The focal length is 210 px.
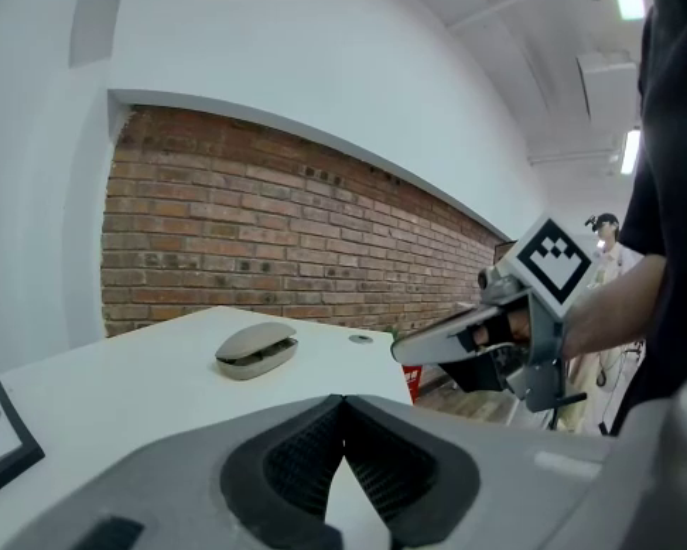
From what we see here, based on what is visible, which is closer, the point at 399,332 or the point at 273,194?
the point at 273,194

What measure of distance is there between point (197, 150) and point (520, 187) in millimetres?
3006

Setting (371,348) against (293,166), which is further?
(293,166)

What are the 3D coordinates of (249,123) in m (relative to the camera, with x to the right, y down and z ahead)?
(-0.353, -0.584, 0.693)

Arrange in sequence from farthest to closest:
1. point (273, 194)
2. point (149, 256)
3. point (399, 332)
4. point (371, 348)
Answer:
point (399, 332), point (273, 194), point (149, 256), point (371, 348)

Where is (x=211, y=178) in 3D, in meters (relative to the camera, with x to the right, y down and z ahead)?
(-0.460, -0.345, 0.652)

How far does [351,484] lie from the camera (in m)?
0.147

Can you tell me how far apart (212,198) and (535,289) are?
849mm

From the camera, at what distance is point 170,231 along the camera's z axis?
595 millimetres

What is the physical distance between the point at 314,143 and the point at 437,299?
121.8cm

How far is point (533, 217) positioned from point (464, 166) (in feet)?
7.452

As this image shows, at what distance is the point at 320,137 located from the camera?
2.491ft

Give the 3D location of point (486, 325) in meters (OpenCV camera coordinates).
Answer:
(0.115, 0.039, 0.149)

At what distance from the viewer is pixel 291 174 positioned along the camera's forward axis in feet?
2.657

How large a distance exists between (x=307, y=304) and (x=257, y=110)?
2.456 ft

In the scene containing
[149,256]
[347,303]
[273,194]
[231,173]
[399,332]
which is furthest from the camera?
[399,332]

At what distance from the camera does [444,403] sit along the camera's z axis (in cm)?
135.3

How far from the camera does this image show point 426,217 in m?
1.275

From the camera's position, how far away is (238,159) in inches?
27.30

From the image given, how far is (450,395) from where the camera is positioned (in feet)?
4.810

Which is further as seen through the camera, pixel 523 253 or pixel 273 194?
pixel 273 194

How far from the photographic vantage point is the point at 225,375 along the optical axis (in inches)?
11.74

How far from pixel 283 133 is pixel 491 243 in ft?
6.793
